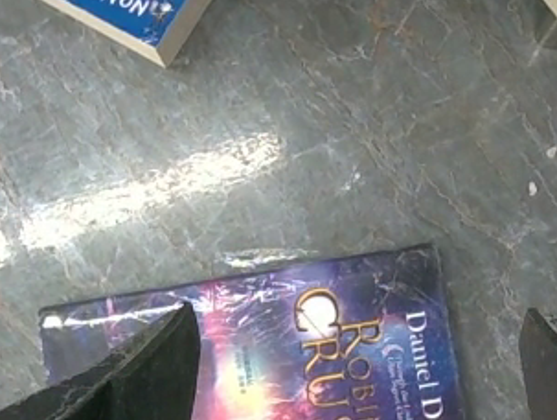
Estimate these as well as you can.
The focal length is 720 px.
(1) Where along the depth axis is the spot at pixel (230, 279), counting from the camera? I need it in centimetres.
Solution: Its depth is about 39.6 centimetres.
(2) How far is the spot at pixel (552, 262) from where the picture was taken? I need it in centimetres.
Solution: Looks like 39.7 centimetres.
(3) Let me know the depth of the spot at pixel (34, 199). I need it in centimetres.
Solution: The depth is 43.1 centimetres.
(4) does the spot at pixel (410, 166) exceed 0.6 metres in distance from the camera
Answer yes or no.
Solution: No
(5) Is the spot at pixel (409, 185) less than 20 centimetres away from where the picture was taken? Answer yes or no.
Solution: No
